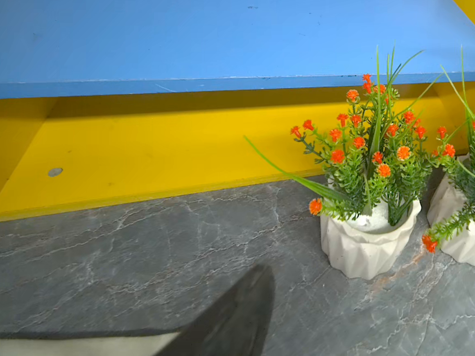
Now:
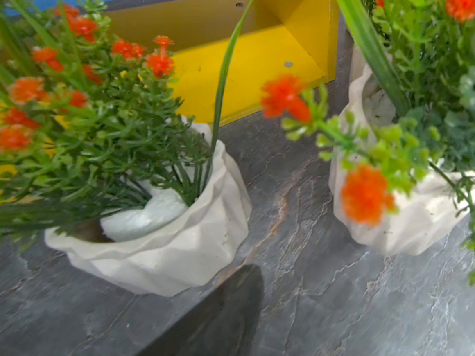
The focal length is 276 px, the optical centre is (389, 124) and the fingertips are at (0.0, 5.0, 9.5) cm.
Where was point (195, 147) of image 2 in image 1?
[417, 188]
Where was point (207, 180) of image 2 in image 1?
[409, 211]
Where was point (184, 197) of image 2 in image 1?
[388, 216]
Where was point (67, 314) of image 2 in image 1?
[294, 260]
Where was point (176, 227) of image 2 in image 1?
[393, 236]
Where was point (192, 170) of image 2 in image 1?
[402, 200]
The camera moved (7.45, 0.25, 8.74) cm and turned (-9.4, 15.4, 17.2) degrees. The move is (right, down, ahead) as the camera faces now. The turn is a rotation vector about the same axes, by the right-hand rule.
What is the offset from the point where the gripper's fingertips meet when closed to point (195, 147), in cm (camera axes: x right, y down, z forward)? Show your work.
Same point in image 1: (417, 188)
Lens distortion: small
With the camera's turn undone = (417, 188) rotated by (9.4, -15.4, -17.2) degrees = (354, 142)
Parallax in x = 354 - 195 = 159 px
Pixels from centre = 354 - 389 = -35 px
Depth = (focal length * move right - pixels from centre * move ahead) / parallax = (276 * 7.45 - (-35) * 8.74) / 159 = (2056.2 - (-305.9)) / 159 = 2362.1 / 159 = 14.9 cm
Right of the camera = (x - centre x) * depth / focal length = (195 - 389) * 14.9 / 276 = -10.5 cm
Down from the camera = (y - centre y) * depth / focal length = (147 - 124) * 14.9 / 276 = 1.2 cm
Offset = (right, down, depth) - fingertips = (-10.5, 1.2, 14.9) - (0.0, 5.0, 9.5) = (-10.5, -3.8, 5.4) cm
Between the fingers? no
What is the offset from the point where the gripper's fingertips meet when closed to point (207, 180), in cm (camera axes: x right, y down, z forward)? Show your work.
Same point in image 1: (409, 211)
Lens distortion: small
With the camera's turn undone = (409, 211) rotated by (9.4, -15.4, -17.2) degrees = (353, 166)
Parallax in x = 353 - 207 = 146 px
Pixels from centre = 353 - 389 = -36 px
Depth = (focal length * move right - pixels from centre * move ahead) / parallax = (276 * 7.45 - (-36) * 8.74) / 146 = (2056.2 - (-314.64)) / 146 = 2370.84 / 146 = 16.2 cm
Right of the camera: about -10.7 cm
Down from the camera: about 3.1 cm
Offset = (right, down, depth) - fingertips = (-10.7, 3.1, 16.2) - (0.0, 5.0, 9.5) = (-10.7, -1.9, 6.7) cm
Between the fingers? no
